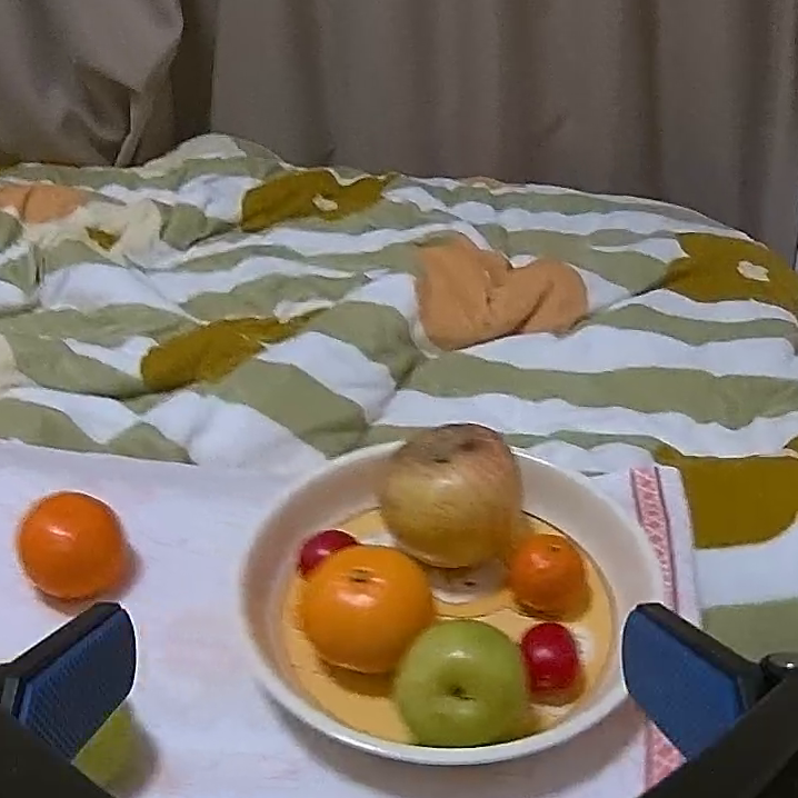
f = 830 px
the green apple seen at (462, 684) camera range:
304 mm
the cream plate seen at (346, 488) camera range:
440 mm
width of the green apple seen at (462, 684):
52 mm
